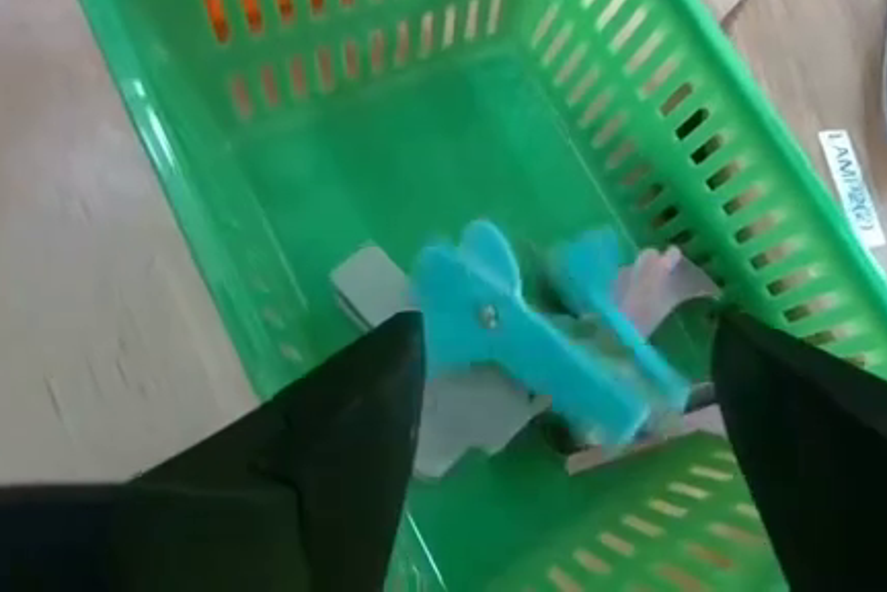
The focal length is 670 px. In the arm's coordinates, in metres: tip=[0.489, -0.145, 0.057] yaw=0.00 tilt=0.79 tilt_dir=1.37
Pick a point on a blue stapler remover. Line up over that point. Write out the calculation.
Blue stapler remover: pixel (534, 346)
Where the gripper would land: (560, 353)
Offset right in the picture ≈ -0.004 m
Offset up in the picture ≈ 0.001 m
Picture right, in the arm's axes = (cos(yaw), sin(yaw)) = (cos(0.00), sin(0.00)) = (1.000, 0.000)
Picture up, in the arm's axes = (-sin(yaw), cos(yaw)) = (0.000, 1.000)
Move = offset right × picture right + offset up × picture up = -0.004 × (1.000, 0.000) + 0.001 × (0.000, 1.000) = (-0.004, 0.001) m
Target = tip + move = (0.489, -0.145) + (-0.004, 0.001) = (0.485, -0.144) m
Distance to move = √((-0.004)² + 0.001²) = 0.004 m
Lined up already (within 0.02 m)? 0.004 < 0.02, so yes
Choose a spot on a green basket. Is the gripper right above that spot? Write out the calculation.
Green basket: pixel (709, 204)
Where the gripper would land: (560, 353)
Offset right in the picture ≈ 0.042 m
Offset up in the picture ≈ 0.041 m
Picture right, in the arm's axes = (cos(yaw), sin(yaw)) = (cos(0.00), sin(0.00)) = (1.000, 0.000)
Picture up, in the arm's axes = (-sin(yaw), cos(yaw)) = (0.000, 1.000)
Move = offset right × picture right + offset up × picture up = 0.042 × (1.000, 0.000) + 0.041 × (0.000, 1.000) = (0.042, 0.041) m
Target = tip + move = (0.489, -0.145) + (0.042, 0.041) = (0.531, -0.104) m
Distance to move = √(0.042² + 0.041²) = 0.059 m
Lined up (within 0.02 m)? 0.059 ≥ 0.02, so no
